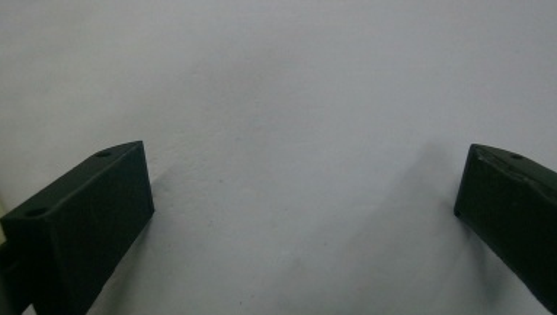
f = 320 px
(1) How far off is pixel (205, 257) from whoever took this picture? Answer in a sentence.
Solution: From the look of it, pixel (205, 257) is 9.1 cm from the camera.
(2) How far off is pixel (437, 141) from whoever took this picture? Answer in a sentence.
Solution: From the look of it, pixel (437, 141) is 10.8 cm from the camera.
(3) How far off is pixel (236, 83) from whoever took this picture? Answer in a sentence.
Solution: From the look of it, pixel (236, 83) is 11.7 cm from the camera.
(4) How far off is pixel (179, 41) from whoever took this picture? Answer in a sentence.
Solution: From the look of it, pixel (179, 41) is 12.5 cm from the camera.
(5) How far off is pixel (265, 286) from whoever took this picture? Answer in a sentence.
Solution: From the look of it, pixel (265, 286) is 8.8 cm from the camera.
(6) How far off is pixel (208, 285) from whoever took this picture? Answer in a sentence.
Solution: From the look of it, pixel (208, 285) is 8.8 cm from the camera.
(7) From pixel (179, 41), how far is pixel (236, 83)? Tell me briefly.
Solution: The straight-line distance between pixel (179, 41) and pixel (236, 83) is 3.1 cm.
